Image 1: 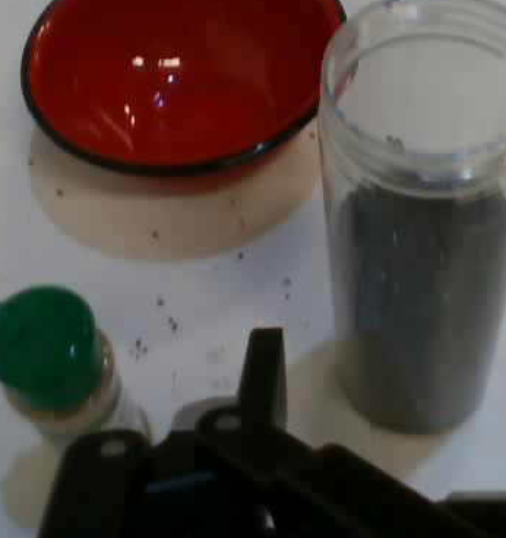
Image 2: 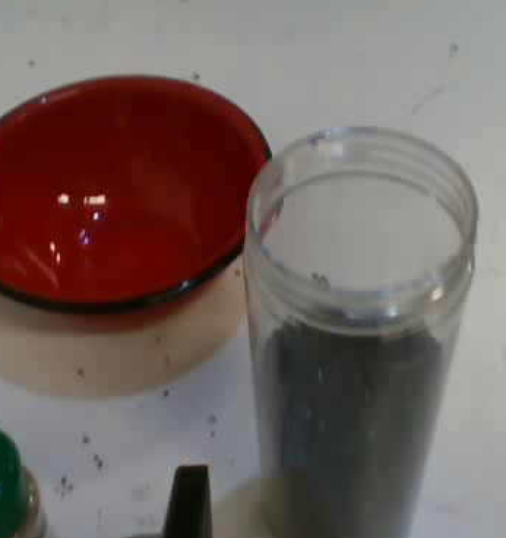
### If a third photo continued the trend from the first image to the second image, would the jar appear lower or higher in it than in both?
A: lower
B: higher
A

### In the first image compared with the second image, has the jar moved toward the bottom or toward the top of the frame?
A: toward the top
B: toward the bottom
A

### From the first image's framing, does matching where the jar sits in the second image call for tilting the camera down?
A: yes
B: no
B

